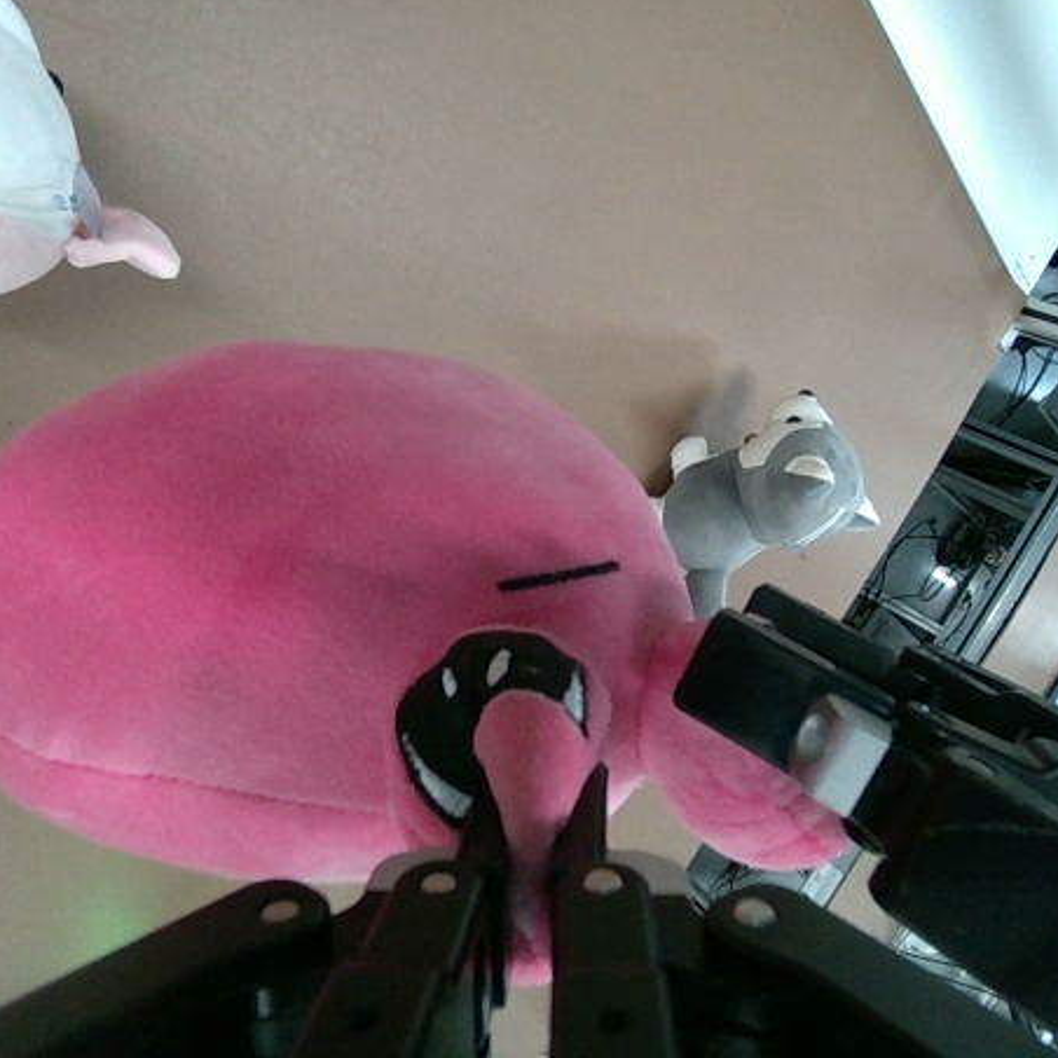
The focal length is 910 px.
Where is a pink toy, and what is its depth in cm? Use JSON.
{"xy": [289, 600], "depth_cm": 19.7}
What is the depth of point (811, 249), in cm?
82.2
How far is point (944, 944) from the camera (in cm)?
17.5
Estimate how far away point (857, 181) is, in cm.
82.7
